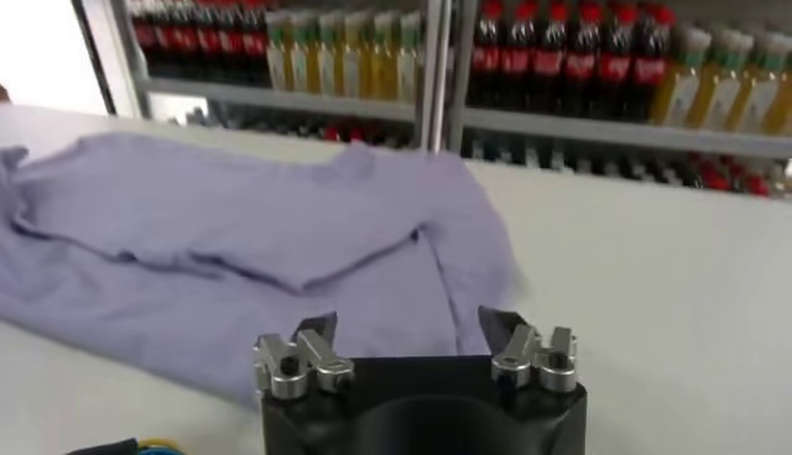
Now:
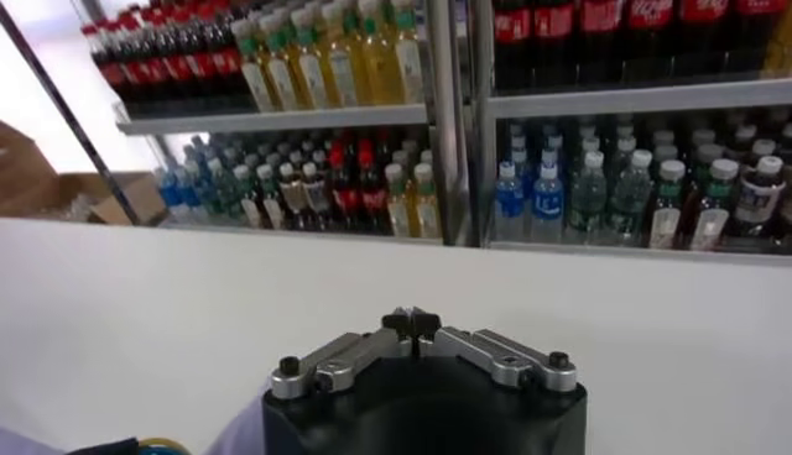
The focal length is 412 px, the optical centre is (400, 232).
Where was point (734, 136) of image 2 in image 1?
[632, 171]
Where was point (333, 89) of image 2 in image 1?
[341, 82]
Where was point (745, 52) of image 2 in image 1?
[636, 106]
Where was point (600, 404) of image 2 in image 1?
[514, 213]
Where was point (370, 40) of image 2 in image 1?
[377, 49]
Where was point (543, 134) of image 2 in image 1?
[497, 149]
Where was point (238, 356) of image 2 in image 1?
[305, 185]
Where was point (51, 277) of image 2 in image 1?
[145, 144]
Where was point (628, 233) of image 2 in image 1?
hidden
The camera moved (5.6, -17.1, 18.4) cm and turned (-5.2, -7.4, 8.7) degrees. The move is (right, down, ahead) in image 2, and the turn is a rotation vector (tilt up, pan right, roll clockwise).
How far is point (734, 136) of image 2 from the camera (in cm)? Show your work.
Same point in image 1: (632, 171)
Lens distortion: small
With the camera's turn undone = (632, 171) rotated by (5.2, 7.4, -8.7) degrees = (698, 82)
Disparity in y = 82 - 136 = -54 px
Pixels from centre = 82 - 232 = -150 px
Depth = (focal length × move down - pixels from centre × move ahead) / disparity = (412 × (-17.1) - (-150) × 18.4) / (-54) = (-7045.2 - (-2760)) / (-54) = -4285.2 / (-54) = 79.4 cm
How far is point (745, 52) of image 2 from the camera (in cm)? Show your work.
Same point in image 1: (636, 106)
Lens distortion: small
With the camera's turn undone = (636, 106) rotated by (5.2, 7.4, -8.7) degrees = (695, 7)
Disparity in x = 695 - 745 = -50 px
Pixels from centre = 695 - 400 = 295 px
Depth = (focal length × move right - pixels from centre × move ahead) / disparity = (412 × 5.6 - 295 × 18.4) / (-50) = (2307.2 - 5428) / (-50) = -3120.8 / (-50) = 62.4 cm
